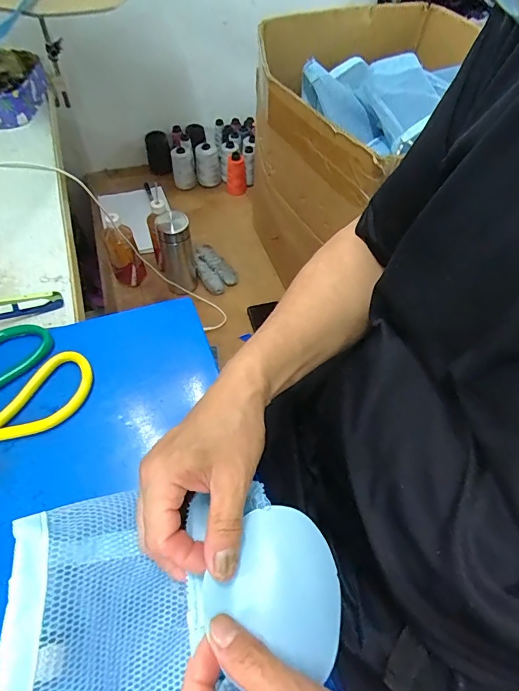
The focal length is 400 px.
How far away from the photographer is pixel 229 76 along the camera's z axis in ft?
3.648

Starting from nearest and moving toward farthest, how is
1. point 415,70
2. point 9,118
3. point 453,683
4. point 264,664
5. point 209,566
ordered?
point 264,664 → point 209,566 → point 453,683 → point 9,118 → point 415,70

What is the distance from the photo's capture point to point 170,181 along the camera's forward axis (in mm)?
1251

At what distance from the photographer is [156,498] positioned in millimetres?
254

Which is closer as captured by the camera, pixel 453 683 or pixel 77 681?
pixel 77 681

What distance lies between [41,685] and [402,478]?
258 mm

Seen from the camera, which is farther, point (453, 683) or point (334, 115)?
point (334, 115)

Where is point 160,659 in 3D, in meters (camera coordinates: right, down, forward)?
(-0.067, 0.214, 0.276)

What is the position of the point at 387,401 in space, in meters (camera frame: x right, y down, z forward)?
(0.095, 0.041, 0.295)

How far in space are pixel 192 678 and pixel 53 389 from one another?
255 mm

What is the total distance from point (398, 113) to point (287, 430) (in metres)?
0.614

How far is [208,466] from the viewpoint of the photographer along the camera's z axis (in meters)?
0.260

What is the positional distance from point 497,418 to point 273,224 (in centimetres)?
73.8

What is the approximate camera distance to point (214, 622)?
0.230m

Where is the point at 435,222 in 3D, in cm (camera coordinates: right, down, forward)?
(11.1, -7.8, 25.0)

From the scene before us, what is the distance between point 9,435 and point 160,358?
0.142 m

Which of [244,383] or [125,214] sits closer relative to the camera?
[244,383]

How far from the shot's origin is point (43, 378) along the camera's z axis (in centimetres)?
36.9

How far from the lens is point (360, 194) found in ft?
1.837

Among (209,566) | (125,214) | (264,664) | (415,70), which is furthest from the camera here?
(125,214)

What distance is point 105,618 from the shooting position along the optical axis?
0.912ft

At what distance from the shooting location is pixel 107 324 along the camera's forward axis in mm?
411

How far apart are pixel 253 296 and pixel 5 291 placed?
0.631 m
